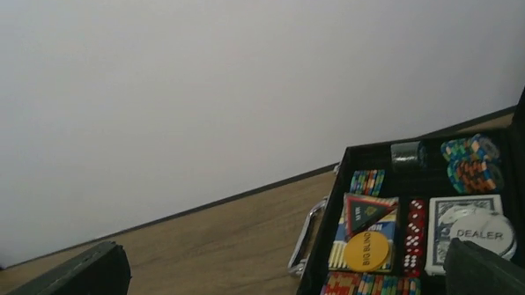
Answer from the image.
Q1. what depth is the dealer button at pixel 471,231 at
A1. 0.30m.

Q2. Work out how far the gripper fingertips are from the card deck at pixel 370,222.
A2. 0.30m.

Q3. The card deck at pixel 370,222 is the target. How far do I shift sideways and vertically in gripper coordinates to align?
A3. Right 0.09m / down 0.17m.

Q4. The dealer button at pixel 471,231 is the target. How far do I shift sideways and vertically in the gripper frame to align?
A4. Right 0.17m / down 0.13m.

